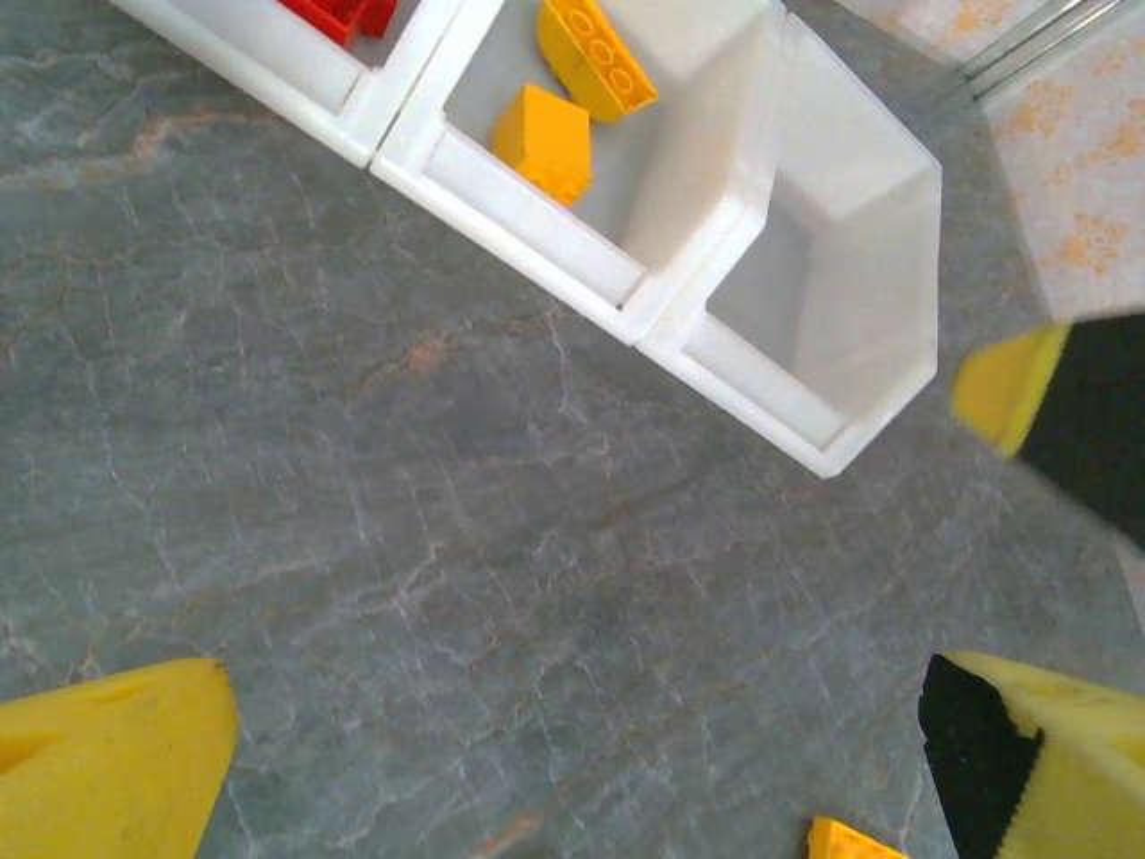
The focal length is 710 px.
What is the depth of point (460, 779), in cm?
22.7
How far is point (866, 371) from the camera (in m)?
0.330
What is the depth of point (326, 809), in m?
0.204
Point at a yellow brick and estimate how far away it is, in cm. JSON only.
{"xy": [542, 135], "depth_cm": 28.2}
